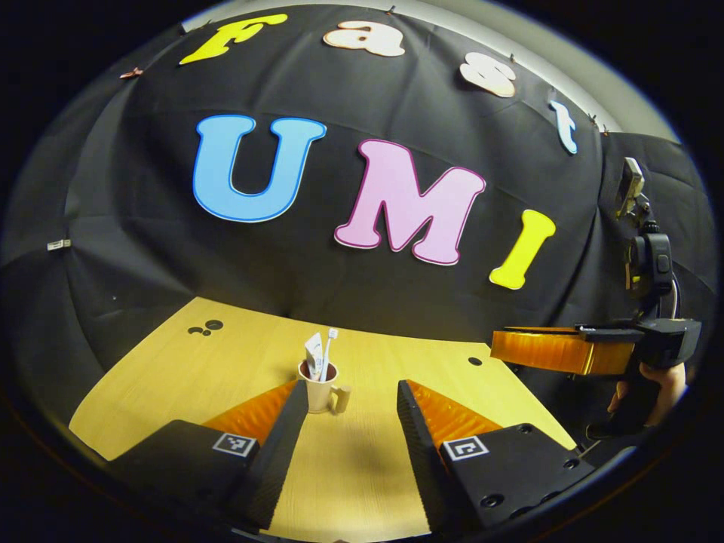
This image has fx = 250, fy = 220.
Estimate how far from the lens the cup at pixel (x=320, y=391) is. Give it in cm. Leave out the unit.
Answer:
38.8
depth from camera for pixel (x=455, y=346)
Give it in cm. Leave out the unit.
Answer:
82.2
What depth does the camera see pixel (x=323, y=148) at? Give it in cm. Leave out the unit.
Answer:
50.2
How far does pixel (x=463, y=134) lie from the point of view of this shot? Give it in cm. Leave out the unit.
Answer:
51.2
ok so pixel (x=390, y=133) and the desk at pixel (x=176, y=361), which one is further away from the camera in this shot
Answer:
pixel (x=390, y=133)
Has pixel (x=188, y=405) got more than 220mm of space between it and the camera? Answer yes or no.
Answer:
yes
